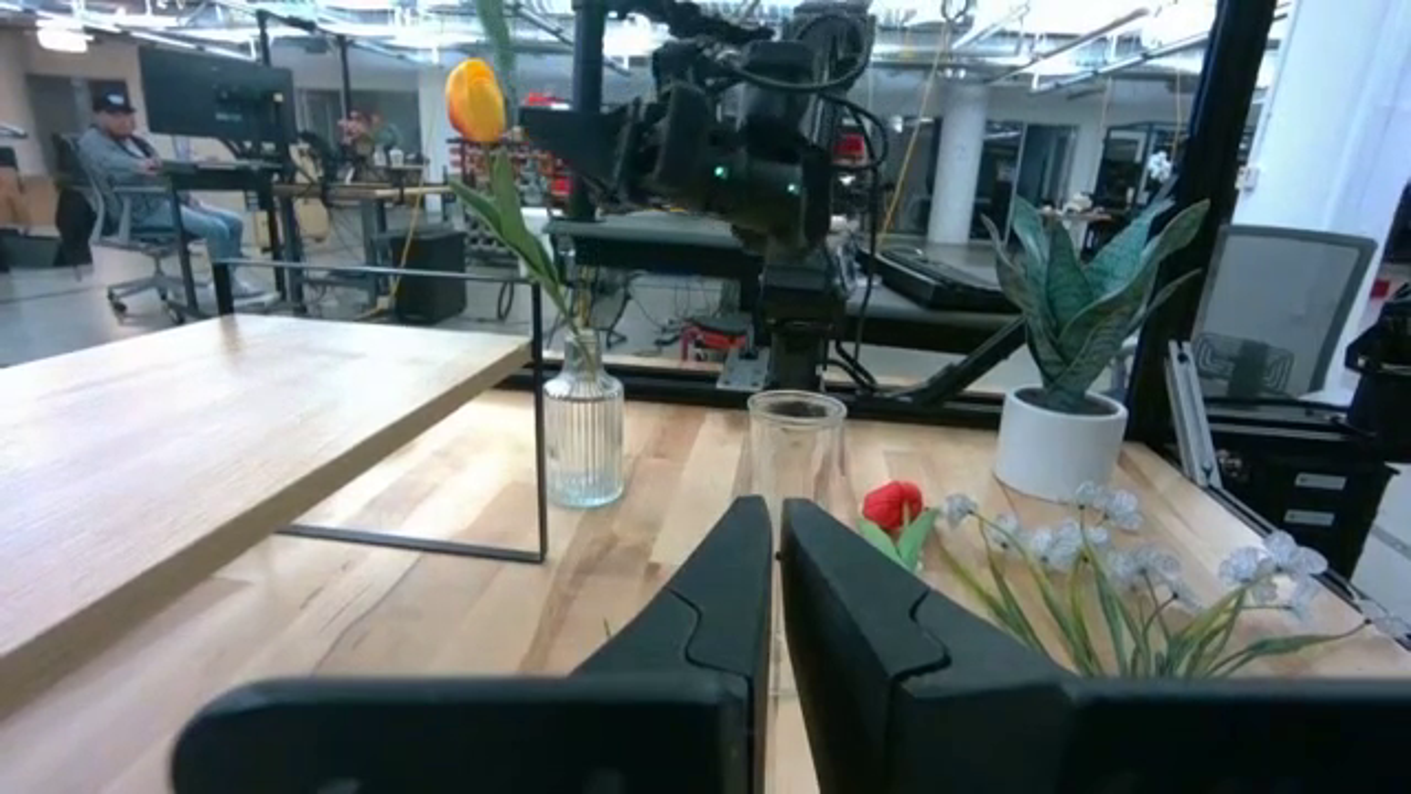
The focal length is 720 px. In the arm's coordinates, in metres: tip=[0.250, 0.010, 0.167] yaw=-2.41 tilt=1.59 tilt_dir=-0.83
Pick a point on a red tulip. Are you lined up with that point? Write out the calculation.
Red tulip: pixel (894, 503)
Going straight down, the gripper lands: below the image
Gap right in the image: about 0.127 m
Gap up in the image: about 0.369 m
Image right, in the arm's axes = (cos(yaw), sin(yaw)) = (cos(-2.41), sin(-2.41)) = (-0.744, -0.668)
Image up, in the arm's axes = (-sin(yaw), cos(yaw)) = (0.668, -0.744)
Move = gap right * image right + gap up * image up = 0.127 * (-0.744, -0.668) + 0.369 * (0.668, -0.744) = (0.152, -0.359) m
Goal = tip + move = (0.250, 0.010) + (0.152, -0.359) = (0.402, -0.349) m
Length of the move = sqrt(0.152^2 + (-0.359)^2) = 0.390 m
Lined up (within 0.02 m)? 0.390 >= 0.02, so no
